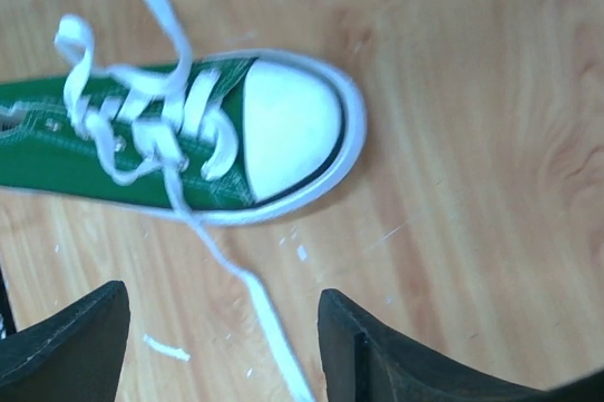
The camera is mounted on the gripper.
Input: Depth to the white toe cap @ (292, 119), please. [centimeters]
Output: about 23.1 cm
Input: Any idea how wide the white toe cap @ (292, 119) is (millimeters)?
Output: about 47 mm
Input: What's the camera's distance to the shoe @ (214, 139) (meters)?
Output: about 0.243 m
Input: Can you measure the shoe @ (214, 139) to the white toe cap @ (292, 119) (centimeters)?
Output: about 4.1 cm
